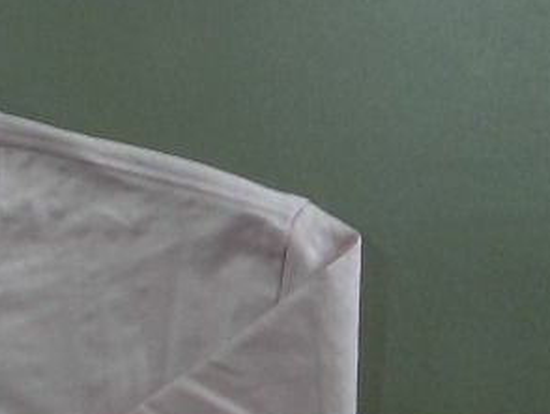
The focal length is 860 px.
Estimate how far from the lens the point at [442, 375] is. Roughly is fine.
~31 centimetres

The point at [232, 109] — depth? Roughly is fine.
~34 centimetres

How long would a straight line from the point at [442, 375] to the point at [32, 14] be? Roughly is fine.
~22 centimetres

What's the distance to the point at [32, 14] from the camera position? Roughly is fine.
~36 centimetres

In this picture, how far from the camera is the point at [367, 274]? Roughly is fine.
~32 centimetres

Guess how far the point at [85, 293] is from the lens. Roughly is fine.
~33 centimetres

